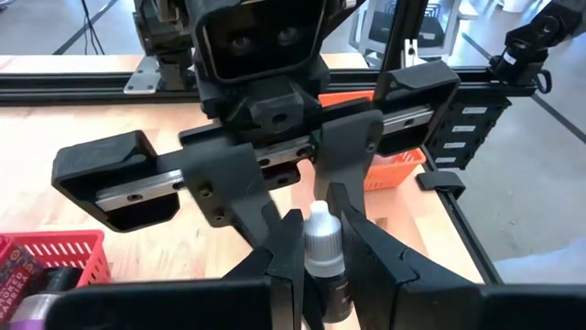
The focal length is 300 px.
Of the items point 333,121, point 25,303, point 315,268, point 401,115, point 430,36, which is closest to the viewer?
point 315,268

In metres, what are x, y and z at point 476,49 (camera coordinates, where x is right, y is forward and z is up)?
(1.564, 2.530, 1.027)

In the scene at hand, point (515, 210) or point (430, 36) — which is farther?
point (430, 36)

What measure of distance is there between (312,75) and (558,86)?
299.5cm

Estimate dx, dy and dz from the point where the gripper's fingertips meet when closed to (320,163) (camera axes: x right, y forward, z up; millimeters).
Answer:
(1, 23, 21)

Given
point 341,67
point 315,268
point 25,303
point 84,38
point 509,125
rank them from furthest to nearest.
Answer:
point 84,38 > point 509,125 > point 341,67 > point 25,303 > point 315,268

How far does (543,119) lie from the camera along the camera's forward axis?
1954 millimetres

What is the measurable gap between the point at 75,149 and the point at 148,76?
17.64 inches

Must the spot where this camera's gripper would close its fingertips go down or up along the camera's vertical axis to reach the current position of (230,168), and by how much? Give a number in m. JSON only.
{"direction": "up", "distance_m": 0.019}

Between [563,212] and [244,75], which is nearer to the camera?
[244,75]

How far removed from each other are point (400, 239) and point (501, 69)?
1.387 ft

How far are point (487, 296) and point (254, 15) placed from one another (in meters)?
0.10

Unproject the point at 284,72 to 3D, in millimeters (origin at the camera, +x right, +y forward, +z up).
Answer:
(-5, 134, 43)

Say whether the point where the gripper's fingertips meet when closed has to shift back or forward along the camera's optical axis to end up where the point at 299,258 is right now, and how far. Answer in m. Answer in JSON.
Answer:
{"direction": "back", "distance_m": 0.041}

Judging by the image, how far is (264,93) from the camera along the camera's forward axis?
0.13 metres

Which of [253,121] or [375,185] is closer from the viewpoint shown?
[253,121]

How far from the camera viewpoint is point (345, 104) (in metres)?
0.14

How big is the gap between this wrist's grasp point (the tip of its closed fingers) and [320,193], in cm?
3.7

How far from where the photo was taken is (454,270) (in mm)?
305

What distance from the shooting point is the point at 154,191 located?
134 millimetres

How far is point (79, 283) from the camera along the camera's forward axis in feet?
0.74

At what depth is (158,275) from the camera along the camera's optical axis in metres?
0.29

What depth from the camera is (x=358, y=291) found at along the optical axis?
0.276 ft

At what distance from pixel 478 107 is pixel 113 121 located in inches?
24.88

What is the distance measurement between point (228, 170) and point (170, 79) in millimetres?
433

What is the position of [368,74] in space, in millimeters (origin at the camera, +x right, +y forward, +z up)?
(136, 549, 174)

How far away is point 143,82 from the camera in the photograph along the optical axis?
1.611 ft
